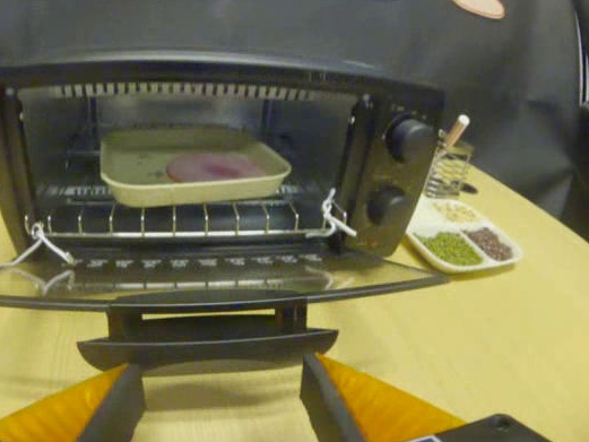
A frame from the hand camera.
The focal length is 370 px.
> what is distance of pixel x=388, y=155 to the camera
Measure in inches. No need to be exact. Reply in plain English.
From the viewpoint of this photo, pixel x=388, y=155 is 11 in away.
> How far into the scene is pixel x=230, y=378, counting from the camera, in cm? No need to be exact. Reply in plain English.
Seen from the camera, pixel x=230, y=378 lies at a depth of 22 cm.
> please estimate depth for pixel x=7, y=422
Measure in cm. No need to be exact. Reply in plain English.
The camera sees pixel x=7, y=422 at a depth of 7 cm.
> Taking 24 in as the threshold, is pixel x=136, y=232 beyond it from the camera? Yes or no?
No
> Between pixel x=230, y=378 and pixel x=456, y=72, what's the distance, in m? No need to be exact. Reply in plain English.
Pixel x=230, y=378 and pixel x=456, y=72 are 0.71 m apart.
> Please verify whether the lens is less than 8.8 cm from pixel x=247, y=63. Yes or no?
No
